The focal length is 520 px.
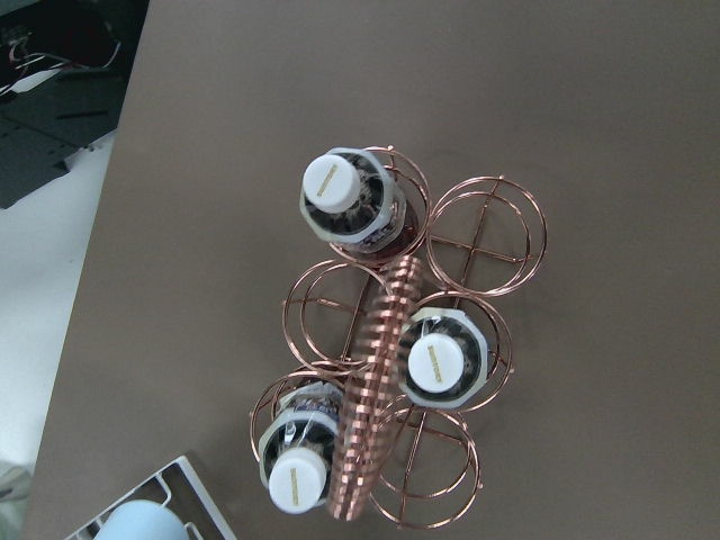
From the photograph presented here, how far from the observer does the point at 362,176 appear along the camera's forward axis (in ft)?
1.043

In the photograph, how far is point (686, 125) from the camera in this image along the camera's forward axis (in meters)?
0.473

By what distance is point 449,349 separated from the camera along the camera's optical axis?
0.283 m

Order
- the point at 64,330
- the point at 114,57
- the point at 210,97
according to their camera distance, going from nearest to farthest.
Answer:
the point at 210,97 → the point at 114,57 → the point at 64,330

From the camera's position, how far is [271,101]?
0.526m

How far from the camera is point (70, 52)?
1.927 ft

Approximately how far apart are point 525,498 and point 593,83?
388 mm

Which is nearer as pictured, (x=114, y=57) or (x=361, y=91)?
(x=361, y=91)

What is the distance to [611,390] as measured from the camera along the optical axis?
47.1cm

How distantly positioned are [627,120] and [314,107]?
0.295 m

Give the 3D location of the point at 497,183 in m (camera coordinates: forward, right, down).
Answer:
(0.487, 0.128, -0.083)

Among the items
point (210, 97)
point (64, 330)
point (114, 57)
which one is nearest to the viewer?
point (210, 97)

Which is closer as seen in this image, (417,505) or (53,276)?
(417,505)

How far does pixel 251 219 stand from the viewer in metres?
0.523

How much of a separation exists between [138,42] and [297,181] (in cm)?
25.4

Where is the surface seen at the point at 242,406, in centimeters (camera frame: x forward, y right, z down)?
(51.6, -11.6, 13.2)

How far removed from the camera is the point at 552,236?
0.484 m

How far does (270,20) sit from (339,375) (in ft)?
1.205

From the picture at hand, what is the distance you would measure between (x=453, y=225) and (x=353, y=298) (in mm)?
118

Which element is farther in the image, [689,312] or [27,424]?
[27,424]

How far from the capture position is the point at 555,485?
474 mm

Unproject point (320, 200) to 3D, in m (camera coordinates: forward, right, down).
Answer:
(0.294, -0.023, -0.041)

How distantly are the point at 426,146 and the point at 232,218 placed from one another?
205 millimetres
